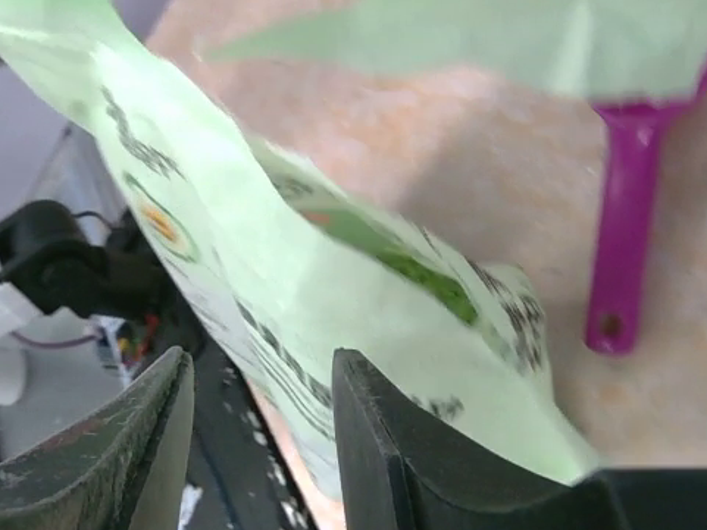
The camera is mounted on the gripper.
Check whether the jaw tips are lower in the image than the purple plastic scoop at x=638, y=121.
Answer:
Yes.
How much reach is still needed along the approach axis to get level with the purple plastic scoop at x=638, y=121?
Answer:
The fingertips would draw level with the purple plastic scoop at x=638, y=121 after a forward move of 161 mm.
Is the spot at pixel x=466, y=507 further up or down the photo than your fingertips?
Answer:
The spot at pixel x=466, y=507 is further down in the photo.
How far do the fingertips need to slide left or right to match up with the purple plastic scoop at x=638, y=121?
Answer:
Relative to the jaws, the side-to-side position of the purple plastic scoop at x=638, y=121 is 170 mm to the right.
